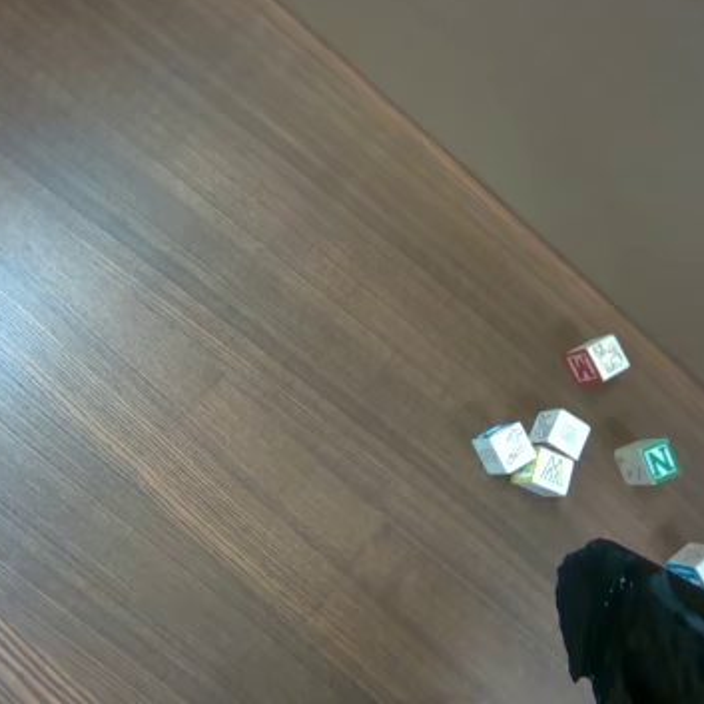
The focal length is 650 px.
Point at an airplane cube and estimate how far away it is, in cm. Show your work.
Position in the image: (505, 451)
Edge pixels: (481, 460), (527, 437)
Size in the image = √((527 - 481)² + (460 - 437)²) = 51 px
Physical size ≈ 3.9 cm
Distance = focal length × physical size / size in the image = 650 × 3.9 / 51 = 49.7 cm
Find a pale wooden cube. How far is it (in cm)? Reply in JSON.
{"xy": [699, 563], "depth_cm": 50.5}
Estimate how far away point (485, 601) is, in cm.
48.9
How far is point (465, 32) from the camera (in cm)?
49.2
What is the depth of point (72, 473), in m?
0.45
